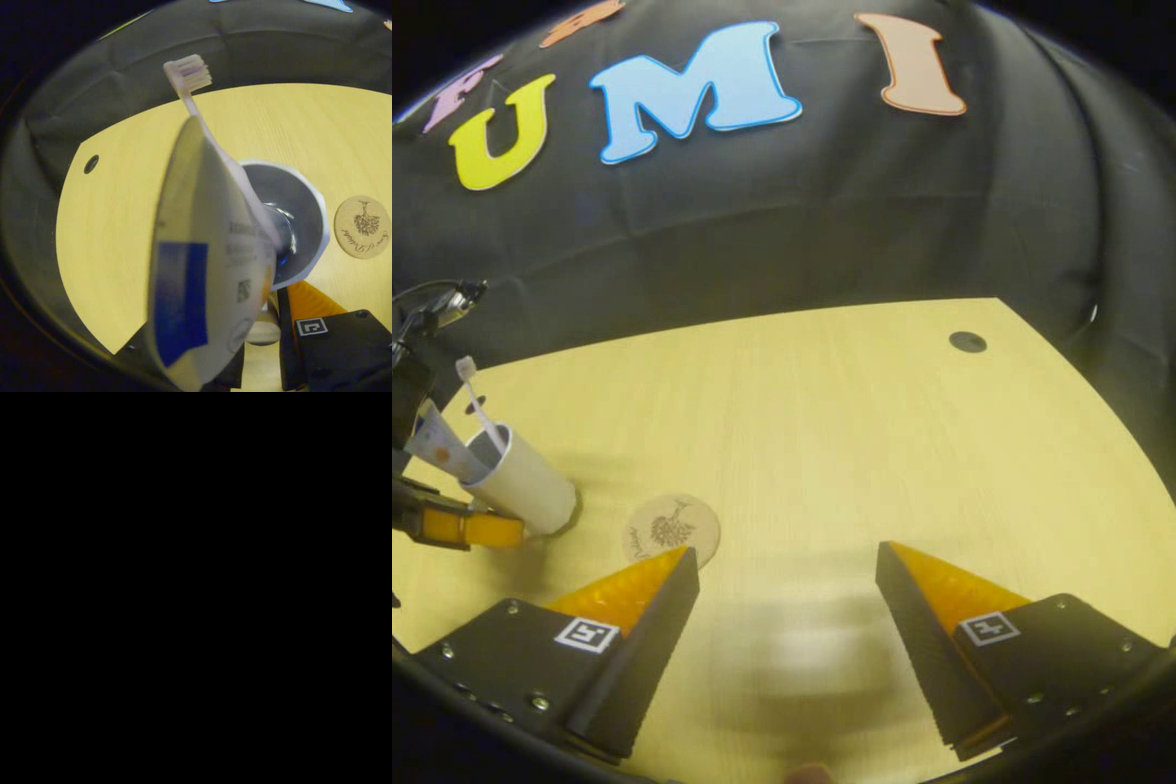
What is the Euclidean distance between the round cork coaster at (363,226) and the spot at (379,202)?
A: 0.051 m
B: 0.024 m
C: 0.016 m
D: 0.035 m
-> A
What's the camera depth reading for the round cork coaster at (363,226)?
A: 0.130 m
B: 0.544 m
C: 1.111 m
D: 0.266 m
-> A
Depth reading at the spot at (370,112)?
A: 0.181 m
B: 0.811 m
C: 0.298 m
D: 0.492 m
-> A
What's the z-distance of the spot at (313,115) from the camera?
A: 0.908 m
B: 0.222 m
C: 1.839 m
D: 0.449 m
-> B
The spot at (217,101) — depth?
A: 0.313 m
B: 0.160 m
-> A
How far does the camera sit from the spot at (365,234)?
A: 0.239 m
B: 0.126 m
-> B
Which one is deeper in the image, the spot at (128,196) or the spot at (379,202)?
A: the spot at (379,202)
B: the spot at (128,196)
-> B
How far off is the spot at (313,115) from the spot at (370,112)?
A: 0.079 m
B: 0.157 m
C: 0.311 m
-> B
